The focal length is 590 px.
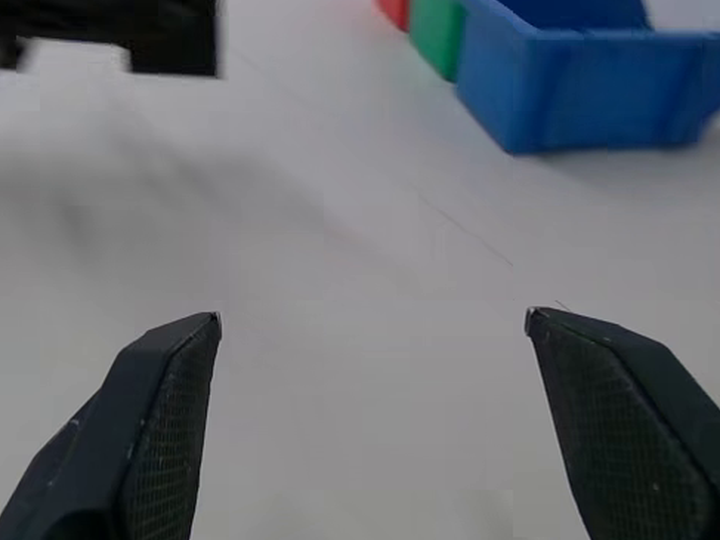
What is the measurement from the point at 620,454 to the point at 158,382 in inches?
2.30

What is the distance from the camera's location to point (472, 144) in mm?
408

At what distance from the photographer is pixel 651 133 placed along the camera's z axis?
0.41 metres

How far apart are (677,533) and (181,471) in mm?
59

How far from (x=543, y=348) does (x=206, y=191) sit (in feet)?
0.83

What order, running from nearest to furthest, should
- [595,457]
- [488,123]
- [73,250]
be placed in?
[595,457] → [73,250] → [488,123]

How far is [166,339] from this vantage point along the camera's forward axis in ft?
0.27

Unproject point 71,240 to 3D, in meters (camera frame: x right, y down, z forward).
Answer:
(-0.140, -0.014, 0.273)

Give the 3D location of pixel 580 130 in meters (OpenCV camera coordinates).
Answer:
(0.143, -0.091, 0.391)

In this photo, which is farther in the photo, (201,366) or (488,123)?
(488,123)

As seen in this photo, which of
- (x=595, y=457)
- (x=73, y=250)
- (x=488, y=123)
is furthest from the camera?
(x=488, y=123)

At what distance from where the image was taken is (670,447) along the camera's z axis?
0.07m

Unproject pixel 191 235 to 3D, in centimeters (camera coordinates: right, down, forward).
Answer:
(-8.5, -1.7, 28.8)

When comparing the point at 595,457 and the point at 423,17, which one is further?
the point at 423,17

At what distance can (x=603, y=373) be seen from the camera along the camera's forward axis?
3.13 inches

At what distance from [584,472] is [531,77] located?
1.038 ft

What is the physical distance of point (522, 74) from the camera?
36.1cm

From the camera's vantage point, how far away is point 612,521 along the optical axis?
77 mm

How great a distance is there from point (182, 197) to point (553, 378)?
25.7cm

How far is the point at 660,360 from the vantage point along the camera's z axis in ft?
0.26

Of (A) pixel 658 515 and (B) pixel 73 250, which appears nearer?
(A) pixel 658 515

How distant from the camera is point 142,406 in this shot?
0.07 metres

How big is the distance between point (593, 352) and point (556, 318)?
0.053 feet
